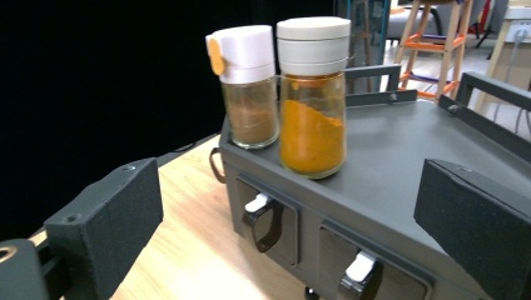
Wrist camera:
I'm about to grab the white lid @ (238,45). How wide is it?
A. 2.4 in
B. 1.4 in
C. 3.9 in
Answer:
A.
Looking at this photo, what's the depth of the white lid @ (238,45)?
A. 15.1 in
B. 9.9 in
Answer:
B.
